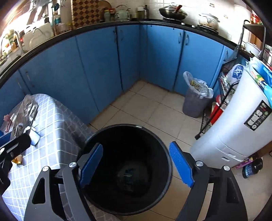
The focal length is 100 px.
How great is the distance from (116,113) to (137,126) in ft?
2.515

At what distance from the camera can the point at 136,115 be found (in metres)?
0.987

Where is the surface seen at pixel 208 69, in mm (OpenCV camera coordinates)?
(689, -436, 737)

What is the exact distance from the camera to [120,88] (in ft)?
3.492

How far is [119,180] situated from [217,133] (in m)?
0.523

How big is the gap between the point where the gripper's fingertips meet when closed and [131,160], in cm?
30.9

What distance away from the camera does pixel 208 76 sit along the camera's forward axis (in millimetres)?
789

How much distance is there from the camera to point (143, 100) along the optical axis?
111.2 cm

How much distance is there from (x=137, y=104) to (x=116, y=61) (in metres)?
0.477

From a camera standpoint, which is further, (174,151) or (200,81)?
(200,81)

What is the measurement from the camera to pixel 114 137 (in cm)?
29.2

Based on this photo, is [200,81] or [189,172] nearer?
[189,172]

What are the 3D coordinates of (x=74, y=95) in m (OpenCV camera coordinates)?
(-0.426, -0.140, 0.630)

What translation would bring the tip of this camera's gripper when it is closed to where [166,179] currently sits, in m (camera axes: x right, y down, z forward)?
(0.067, 0.103, 0.061)

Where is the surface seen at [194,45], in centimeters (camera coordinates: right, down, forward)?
(52.3, -62.5, 66.7)

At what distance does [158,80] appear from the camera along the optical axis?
3.881 ft

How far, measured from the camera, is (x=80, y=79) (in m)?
0.613

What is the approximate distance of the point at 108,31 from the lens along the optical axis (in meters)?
0.576

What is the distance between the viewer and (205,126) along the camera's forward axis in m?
0.650

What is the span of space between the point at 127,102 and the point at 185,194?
1000 mm

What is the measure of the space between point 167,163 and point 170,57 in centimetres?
100.8

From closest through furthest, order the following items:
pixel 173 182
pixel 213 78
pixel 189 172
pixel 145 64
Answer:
pixel 189 172
pixel 173 182
pixel 213 78
pixel 145 64

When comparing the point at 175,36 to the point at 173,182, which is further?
the point at 175,36

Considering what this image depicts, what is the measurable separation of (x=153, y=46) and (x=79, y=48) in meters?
0.745

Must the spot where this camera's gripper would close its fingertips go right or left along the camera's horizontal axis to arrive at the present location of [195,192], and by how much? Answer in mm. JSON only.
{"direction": "right", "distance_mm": 35}

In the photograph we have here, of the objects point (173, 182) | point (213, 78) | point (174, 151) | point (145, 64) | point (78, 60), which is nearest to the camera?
point (174, 151)

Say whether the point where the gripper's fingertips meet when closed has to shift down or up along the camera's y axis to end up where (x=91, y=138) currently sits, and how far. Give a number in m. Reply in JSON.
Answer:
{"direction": "down", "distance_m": 0.024}
